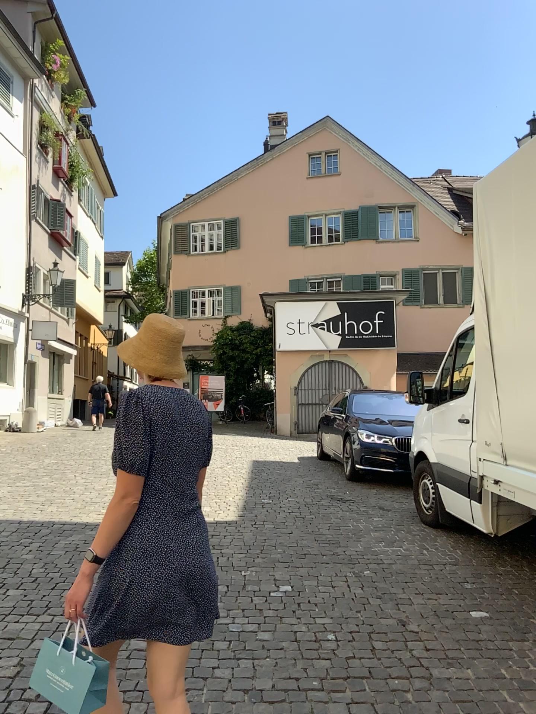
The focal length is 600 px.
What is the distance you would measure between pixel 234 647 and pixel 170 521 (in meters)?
1.85

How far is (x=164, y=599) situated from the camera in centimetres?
189

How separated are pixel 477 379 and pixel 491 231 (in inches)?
44.5

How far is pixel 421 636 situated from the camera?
3.58 meters

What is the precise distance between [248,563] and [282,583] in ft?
1.51

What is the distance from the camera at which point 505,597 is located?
4207 millimetres

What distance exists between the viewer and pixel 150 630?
194 centimetres

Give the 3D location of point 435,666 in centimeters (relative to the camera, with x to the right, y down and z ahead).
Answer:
(90, 169, 322)

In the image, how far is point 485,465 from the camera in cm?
454

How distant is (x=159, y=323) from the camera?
6.68ft

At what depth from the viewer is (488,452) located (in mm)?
4508

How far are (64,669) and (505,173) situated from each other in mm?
4143

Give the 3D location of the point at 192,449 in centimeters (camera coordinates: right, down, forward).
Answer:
(-26, 32, 204)

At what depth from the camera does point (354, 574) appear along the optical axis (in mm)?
4555

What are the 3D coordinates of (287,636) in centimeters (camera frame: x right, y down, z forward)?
(11, 167, 355)

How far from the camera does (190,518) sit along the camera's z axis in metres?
2.02

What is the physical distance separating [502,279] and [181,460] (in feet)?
10.7
